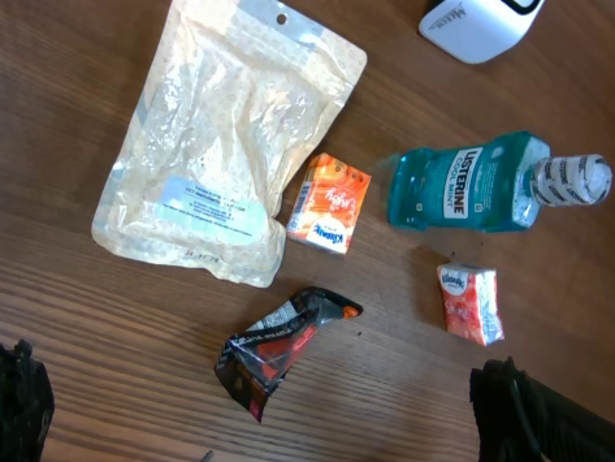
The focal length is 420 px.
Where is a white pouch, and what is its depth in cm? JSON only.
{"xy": [255, 72], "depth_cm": 32.0}
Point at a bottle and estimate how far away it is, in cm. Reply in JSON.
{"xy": [480, 188], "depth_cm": 31.2}
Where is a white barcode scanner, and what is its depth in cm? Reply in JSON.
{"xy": [475, 27], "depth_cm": 38.8}
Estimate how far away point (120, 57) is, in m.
0.31
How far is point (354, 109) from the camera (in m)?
0.39
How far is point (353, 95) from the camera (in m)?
0.39
